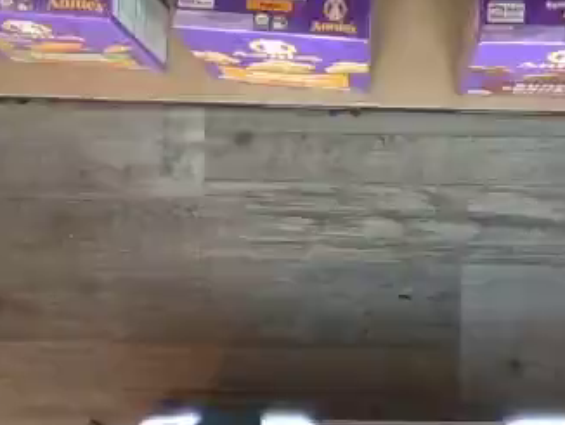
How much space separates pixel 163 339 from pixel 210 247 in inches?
3.91

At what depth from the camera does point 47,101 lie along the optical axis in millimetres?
1026

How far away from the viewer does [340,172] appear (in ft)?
3.279

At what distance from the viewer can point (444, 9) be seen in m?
0.924

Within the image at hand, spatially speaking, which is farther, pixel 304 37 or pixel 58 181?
pixel 58 181

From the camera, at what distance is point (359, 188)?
3.271 feet

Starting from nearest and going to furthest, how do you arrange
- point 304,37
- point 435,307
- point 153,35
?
1. point 304,37
2. point 153,35
3. point 435,307

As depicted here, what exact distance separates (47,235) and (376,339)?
33.2 cm

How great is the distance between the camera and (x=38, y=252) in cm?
102.2

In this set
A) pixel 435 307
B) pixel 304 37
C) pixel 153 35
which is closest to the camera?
pixel 304 37

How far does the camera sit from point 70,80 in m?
0.957

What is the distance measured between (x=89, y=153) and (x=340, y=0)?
0.375 meters

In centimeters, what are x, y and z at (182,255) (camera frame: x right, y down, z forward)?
(-9.6, 4.2, 100.9)

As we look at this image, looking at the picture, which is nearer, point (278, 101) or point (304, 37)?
point (304, 37)

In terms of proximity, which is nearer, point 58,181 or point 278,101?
point 278,101

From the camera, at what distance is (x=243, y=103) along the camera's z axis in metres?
0.950

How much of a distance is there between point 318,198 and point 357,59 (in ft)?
0.747

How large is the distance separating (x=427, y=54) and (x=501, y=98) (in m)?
0.076

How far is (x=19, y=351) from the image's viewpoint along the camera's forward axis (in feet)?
3.345

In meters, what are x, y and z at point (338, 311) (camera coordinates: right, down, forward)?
(0.054, 0.094, 0.992)

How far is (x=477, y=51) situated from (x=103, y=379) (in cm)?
49.0

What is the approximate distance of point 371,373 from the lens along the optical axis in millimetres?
986

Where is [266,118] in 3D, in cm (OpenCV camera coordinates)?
(-1.6, -8.9, 100.8)
